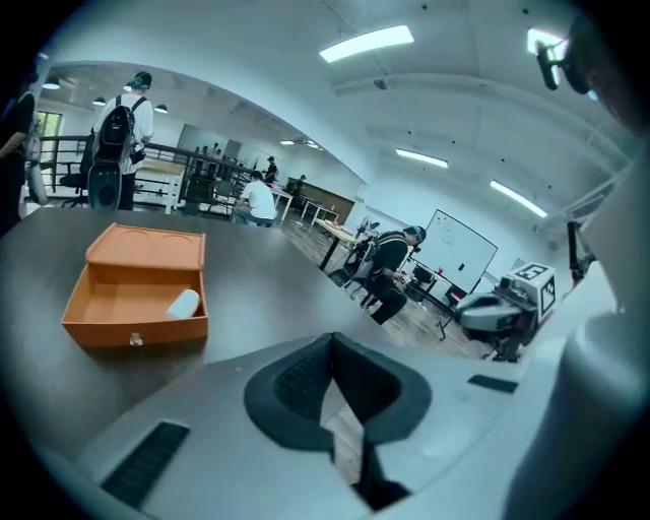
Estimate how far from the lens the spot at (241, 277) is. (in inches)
15.3 in
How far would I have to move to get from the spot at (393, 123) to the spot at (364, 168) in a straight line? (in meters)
1.780 m
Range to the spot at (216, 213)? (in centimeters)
253.5 cm
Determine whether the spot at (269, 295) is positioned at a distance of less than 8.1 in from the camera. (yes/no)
No
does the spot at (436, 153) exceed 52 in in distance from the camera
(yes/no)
Yes
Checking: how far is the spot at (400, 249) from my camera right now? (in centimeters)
148.3 cm
